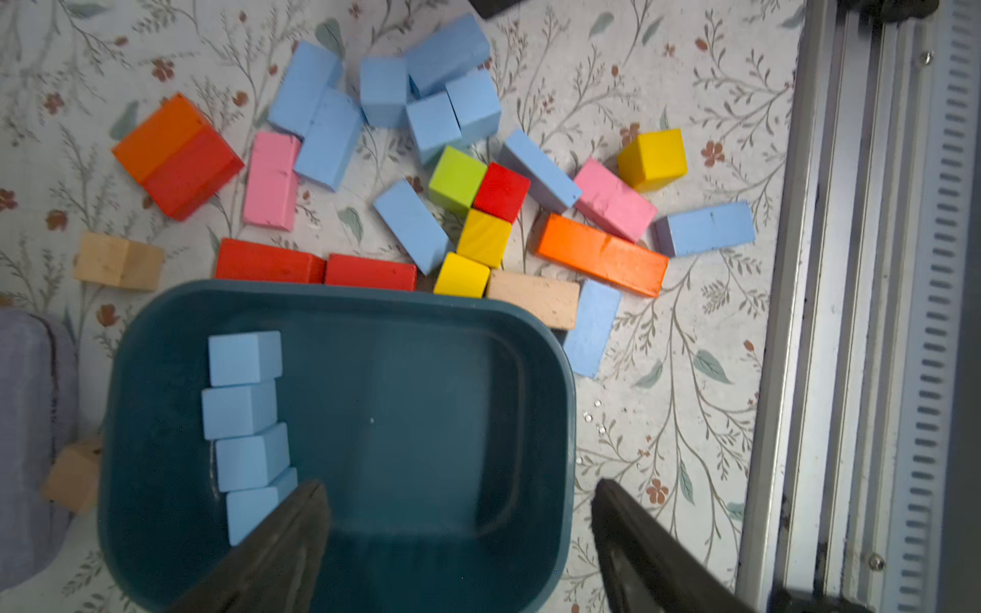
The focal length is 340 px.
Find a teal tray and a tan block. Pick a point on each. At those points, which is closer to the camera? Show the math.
Teal tray: pixel (427, 392), depth ≈ 23.7 cm
Tan block: pixel (546, 297), depth ≈ 21.4 cm
Depths: 21.4 < 23.7
Answer: tan block
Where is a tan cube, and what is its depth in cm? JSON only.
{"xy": [117, 262], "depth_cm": 20.7}
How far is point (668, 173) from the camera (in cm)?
22.4
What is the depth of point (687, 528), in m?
0.24
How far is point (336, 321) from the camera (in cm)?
23.6
